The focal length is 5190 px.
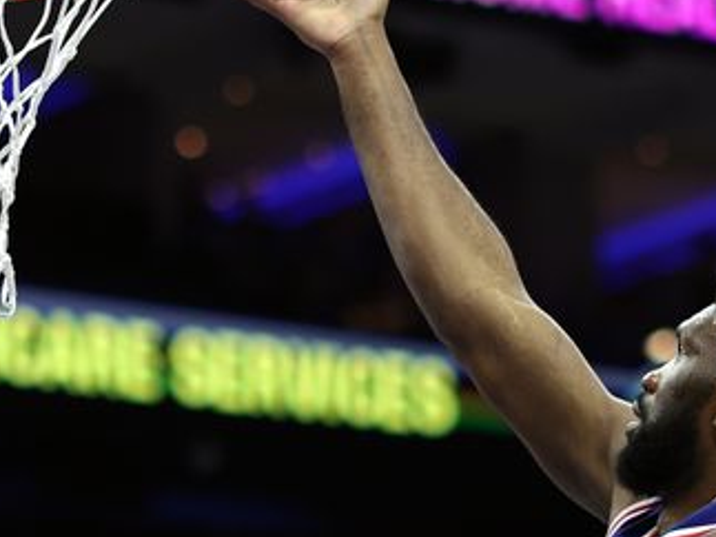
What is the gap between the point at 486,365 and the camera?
7.06 metres

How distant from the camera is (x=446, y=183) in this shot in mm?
7192

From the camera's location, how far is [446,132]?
105ft

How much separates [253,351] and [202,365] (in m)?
0.43

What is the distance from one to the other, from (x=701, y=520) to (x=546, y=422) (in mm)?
1107

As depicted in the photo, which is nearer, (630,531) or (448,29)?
(630,531)

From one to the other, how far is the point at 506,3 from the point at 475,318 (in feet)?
56.1

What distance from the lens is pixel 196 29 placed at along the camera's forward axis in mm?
28490

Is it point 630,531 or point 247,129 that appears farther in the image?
point 247,129

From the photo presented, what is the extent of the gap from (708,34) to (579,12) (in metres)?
1.10

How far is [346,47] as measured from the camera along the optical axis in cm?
718

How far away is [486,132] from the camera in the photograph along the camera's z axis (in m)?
31.9

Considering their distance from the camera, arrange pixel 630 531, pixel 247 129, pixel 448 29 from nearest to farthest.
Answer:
pixel 630 531, pixel 448 29, pixel 247 129

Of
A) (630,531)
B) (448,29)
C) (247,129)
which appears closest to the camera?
(630,531)

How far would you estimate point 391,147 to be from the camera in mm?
7136

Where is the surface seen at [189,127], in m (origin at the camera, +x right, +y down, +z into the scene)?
(-1.04, -0.87, 32.01)

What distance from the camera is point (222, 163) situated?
33708mm

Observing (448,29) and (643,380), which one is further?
(448,29)

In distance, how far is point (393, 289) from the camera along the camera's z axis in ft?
83.2

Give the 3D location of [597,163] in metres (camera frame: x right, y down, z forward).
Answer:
(1.57, -0.69, 34.10)

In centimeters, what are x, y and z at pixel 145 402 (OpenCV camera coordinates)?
(-94, 59, 2303)

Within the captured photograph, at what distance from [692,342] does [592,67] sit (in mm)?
23848

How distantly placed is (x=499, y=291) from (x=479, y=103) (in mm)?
23825
